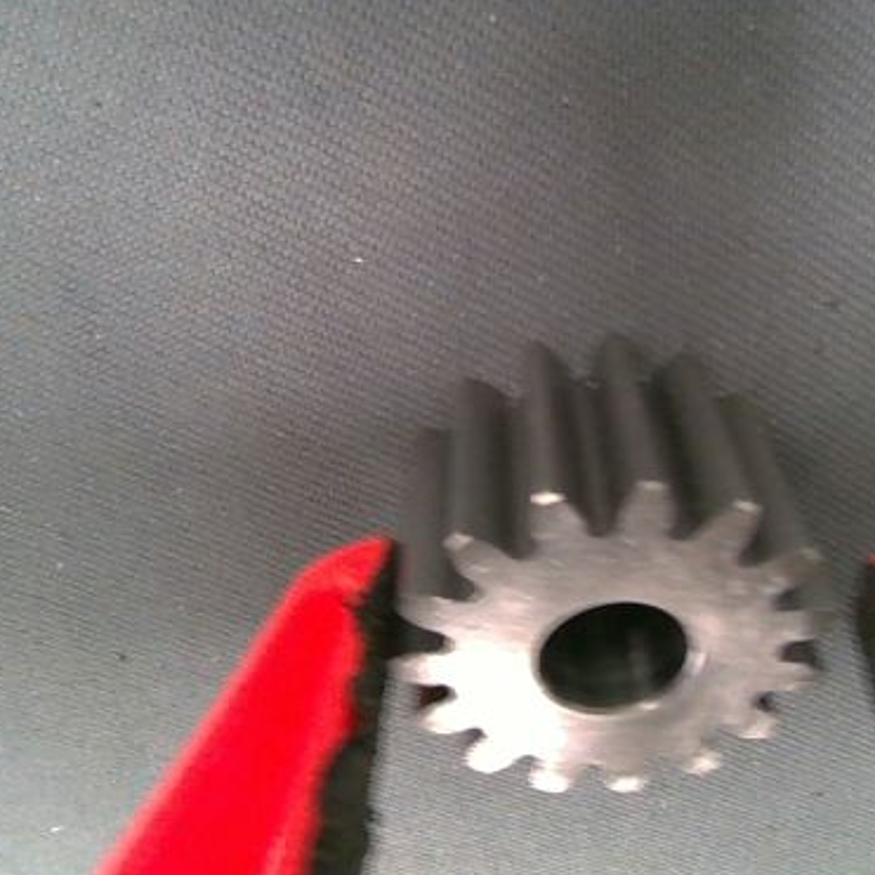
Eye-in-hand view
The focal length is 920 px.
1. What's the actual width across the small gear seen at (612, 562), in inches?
Approximately 1.5 in
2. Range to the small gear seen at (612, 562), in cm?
Approximately 7.9 cm
